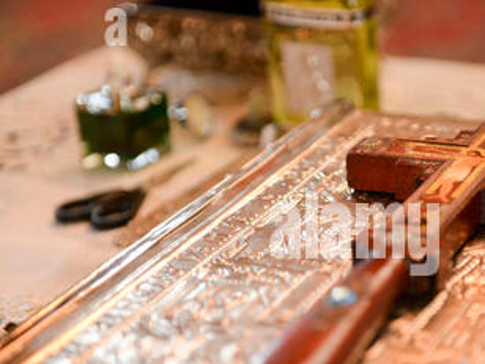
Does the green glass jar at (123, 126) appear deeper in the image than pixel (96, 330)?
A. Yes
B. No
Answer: A. Yes
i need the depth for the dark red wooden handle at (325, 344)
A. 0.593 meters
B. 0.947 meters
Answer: A. 0.593 meters
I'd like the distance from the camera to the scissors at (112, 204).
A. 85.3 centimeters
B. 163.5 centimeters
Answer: A. 85.3 centimeters
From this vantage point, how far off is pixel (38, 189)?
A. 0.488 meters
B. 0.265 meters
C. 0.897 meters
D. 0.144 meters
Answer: C. 0.897 meters
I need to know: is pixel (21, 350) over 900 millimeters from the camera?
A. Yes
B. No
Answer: B. No
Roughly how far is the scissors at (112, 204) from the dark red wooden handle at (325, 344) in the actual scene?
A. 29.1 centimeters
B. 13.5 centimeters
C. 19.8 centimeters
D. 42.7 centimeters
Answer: A. 29.1 centimeters
